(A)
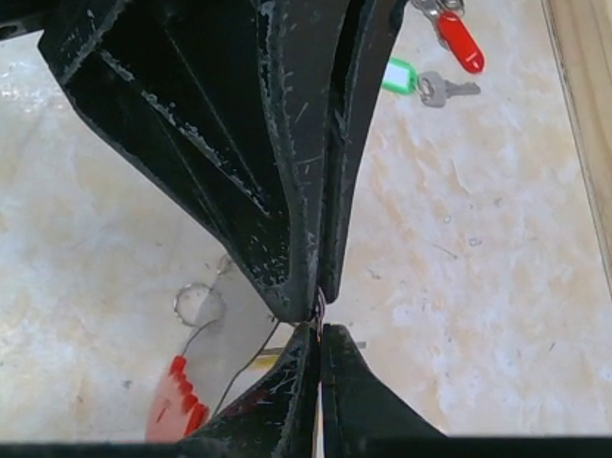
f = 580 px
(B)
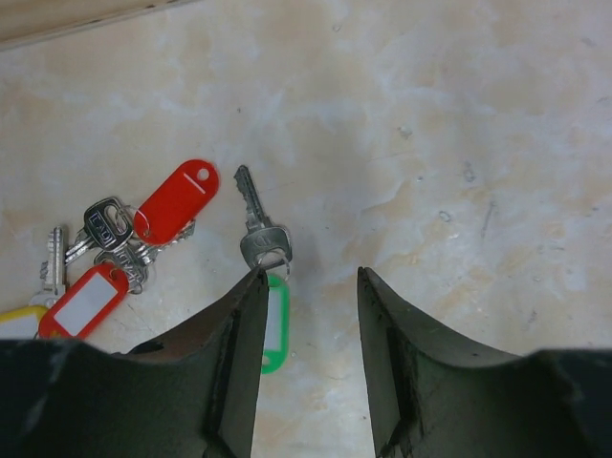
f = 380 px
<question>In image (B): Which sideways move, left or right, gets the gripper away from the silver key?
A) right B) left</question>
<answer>A</answer>
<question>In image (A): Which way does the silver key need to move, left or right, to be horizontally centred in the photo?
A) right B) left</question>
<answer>B</answer>
